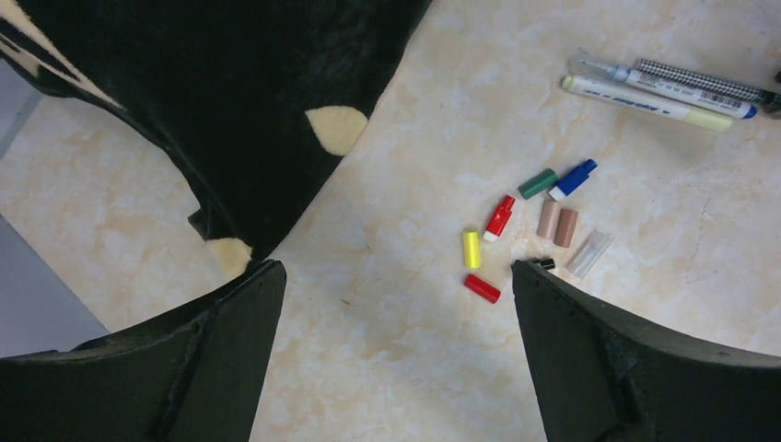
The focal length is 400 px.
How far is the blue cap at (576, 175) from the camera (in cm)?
31.1
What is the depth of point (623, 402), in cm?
7.5
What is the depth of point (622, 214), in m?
0.316
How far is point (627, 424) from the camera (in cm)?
7.3
